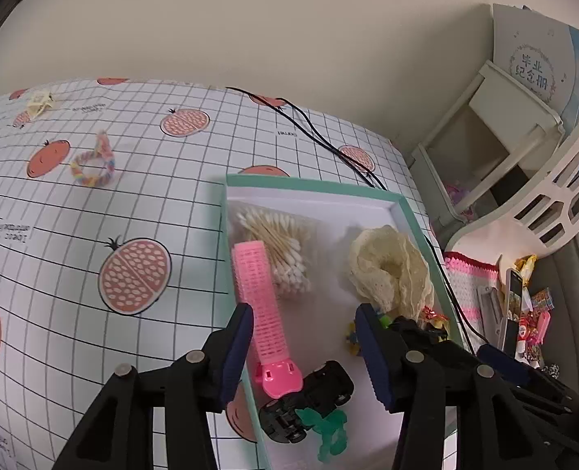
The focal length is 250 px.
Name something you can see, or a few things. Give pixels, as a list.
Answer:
- counter [59, 250]

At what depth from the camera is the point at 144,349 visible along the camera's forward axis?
5.88 inches

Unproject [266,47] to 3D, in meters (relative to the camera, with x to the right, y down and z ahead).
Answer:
(-0.045, -0.328, 0.346)

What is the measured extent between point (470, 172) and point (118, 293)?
797 millimetres

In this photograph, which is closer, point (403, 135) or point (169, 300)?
point (169, 300)

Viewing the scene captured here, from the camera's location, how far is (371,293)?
8.44 inches

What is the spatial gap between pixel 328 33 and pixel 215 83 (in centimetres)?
22.4

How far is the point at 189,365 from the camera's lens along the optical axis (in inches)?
2.71

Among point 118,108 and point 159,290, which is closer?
point 159,290

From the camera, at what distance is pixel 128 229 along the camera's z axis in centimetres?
19.3

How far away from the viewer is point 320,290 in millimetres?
224

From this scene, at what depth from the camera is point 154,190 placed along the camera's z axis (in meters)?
0.223

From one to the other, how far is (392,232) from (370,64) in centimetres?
34.5

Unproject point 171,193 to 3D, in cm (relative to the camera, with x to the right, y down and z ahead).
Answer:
(-11.8, -4.2, 22.9)

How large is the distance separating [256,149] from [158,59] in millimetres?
291

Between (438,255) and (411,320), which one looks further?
(438,255)

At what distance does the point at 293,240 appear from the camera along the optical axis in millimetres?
205

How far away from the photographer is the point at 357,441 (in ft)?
0.504
